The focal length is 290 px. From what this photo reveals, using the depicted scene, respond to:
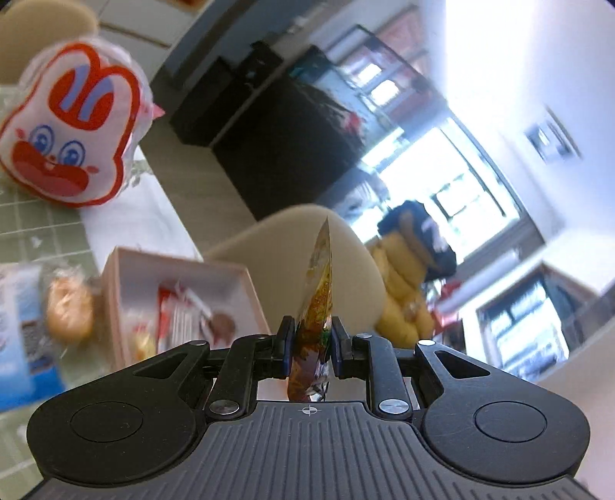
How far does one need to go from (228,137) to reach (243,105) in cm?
30.3

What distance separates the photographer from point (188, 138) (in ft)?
6.75

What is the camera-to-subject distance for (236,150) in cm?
223.6

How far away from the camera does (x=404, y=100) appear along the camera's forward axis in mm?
3358

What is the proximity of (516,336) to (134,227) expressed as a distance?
14.300ft

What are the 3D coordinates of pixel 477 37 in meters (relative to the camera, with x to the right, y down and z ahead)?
(1.848, -2.368, 2.049)

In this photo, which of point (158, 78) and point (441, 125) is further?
point (441, 125)

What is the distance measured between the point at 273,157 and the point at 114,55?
1.97m

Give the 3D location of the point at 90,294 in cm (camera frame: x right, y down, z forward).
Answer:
(-23.4, 4.3, 24.3)

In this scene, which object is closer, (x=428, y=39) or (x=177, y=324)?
(x=177, y=324)

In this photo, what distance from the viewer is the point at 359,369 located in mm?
96

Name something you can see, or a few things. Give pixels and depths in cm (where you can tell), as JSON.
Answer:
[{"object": "thin foil snack packet", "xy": [318, 292]}, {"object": "pink box", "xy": [115, 292], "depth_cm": 23.8}, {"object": "green checked tablecloth", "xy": [23, 226]}, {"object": "blurred wrapped bun", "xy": [69, 311], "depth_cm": 20.8}]

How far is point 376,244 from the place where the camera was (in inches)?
86.02

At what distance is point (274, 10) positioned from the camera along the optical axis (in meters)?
1.96

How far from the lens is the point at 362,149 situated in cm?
187.5

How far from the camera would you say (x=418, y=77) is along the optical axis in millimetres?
1718

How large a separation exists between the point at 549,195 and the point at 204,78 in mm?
4361

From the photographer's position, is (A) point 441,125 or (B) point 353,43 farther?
(A) point 441,125
